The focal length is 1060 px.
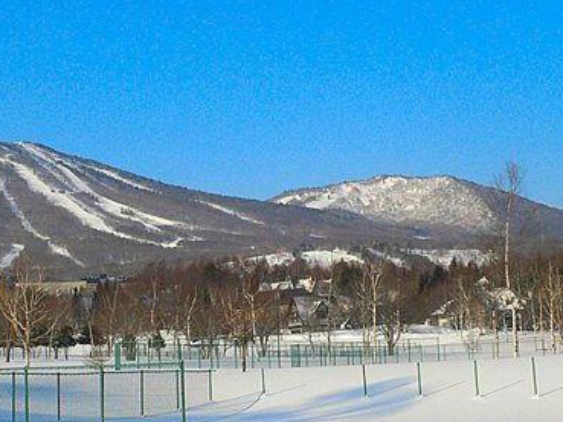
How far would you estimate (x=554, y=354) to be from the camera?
47.7 m

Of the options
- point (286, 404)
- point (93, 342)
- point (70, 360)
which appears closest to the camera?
point (286, 404)

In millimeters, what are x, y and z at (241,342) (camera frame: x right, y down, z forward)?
(-2247, 7347, 59734)

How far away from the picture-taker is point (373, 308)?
72252 mm

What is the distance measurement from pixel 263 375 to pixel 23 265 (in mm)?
36227

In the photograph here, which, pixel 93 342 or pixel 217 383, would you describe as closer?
pixel 217 383

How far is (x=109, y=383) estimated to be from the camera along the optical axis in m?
46.8

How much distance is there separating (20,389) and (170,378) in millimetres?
7308

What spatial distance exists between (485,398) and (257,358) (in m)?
25.7

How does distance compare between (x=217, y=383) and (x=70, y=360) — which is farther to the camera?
(x=70, y=360)

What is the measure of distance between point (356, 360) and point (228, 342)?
1916 cm

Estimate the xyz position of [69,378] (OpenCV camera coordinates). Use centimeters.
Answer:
(-928, 734, 4631)

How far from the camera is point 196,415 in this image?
36.6 metres

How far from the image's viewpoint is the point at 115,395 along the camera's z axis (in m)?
43.1

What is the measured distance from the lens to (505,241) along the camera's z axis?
52805 mm

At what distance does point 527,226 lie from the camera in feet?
195

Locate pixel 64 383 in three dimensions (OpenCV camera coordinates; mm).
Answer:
(-9126, 7258, 44562)

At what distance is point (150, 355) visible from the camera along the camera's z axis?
198ft

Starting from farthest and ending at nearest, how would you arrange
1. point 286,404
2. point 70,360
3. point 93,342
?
point 93,342 → point 70,360 → point 286,404

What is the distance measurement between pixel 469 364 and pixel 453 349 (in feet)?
83.6

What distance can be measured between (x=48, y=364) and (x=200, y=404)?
20.0 m

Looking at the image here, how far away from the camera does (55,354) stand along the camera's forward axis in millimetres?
67858
